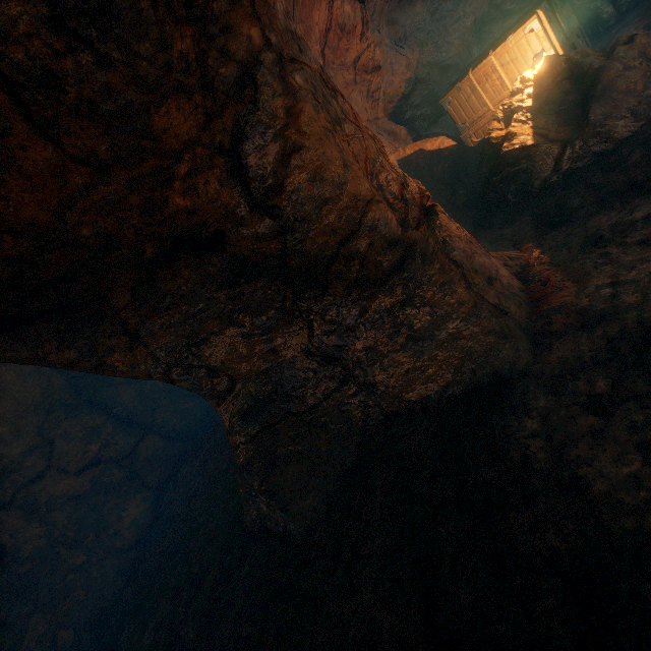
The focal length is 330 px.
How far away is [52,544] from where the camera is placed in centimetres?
605

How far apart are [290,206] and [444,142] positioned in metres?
6.05

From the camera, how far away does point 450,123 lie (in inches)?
364

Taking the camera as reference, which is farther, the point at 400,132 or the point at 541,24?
the point at 400,132

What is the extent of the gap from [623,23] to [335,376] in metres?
11.1

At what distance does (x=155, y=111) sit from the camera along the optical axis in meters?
1.94

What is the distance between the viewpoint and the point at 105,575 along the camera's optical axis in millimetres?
5797

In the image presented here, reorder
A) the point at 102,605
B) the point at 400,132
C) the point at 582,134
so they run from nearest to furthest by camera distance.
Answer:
the point at 582,134
the point at 102,605
the point at 400,132

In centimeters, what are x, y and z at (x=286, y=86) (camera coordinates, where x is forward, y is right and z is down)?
(241, -29, -176)

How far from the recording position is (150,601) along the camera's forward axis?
15.5 ft

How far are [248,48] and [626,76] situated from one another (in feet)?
17.9

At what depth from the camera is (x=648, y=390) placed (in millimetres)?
2178

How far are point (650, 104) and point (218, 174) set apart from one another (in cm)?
580

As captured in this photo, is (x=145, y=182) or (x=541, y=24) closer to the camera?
(x=145, y=182)

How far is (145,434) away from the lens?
8570 millimetres

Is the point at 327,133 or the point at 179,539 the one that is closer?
the point at 327,133

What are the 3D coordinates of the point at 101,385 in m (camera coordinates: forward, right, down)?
(8.95, -6.17, 1.64)

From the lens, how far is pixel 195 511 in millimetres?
5844

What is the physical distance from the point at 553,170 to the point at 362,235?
3.94m

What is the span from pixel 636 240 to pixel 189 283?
4314mm

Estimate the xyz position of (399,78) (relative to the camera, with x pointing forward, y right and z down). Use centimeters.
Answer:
(838, 190, -635)

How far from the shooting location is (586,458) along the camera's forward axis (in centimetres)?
204

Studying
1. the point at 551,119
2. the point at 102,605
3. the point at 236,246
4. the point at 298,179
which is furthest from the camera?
the point at 102,605
